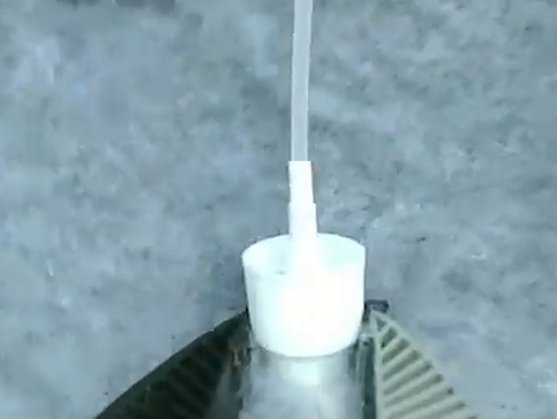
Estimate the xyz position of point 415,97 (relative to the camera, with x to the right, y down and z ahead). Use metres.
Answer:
(0.026, -0.021, 0.116)

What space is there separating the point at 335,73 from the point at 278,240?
0.034 meters

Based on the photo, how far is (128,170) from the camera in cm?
12.2

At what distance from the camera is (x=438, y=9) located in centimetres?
11.2

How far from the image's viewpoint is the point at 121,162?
12.2 cm

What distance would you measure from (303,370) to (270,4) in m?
0.070

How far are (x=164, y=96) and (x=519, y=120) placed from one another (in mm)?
68

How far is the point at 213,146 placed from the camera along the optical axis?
0.394ft

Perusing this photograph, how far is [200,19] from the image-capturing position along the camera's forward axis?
0.114 meters

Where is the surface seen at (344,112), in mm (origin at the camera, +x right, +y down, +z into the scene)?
(13, -19, 117)

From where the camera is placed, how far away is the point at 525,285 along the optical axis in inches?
4.91

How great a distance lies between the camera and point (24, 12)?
0.115 meters

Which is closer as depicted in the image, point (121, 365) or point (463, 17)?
point (463, 17)

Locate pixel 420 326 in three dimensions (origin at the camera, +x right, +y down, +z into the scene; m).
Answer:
(0.031, 0.025, 0.128)

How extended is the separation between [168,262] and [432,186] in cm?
5.7

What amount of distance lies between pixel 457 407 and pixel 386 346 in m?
0.020

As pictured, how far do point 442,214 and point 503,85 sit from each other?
27 mm

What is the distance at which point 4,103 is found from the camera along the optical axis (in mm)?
120

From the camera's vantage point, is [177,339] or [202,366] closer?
[202,366]

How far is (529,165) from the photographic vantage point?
11.8 centimetres
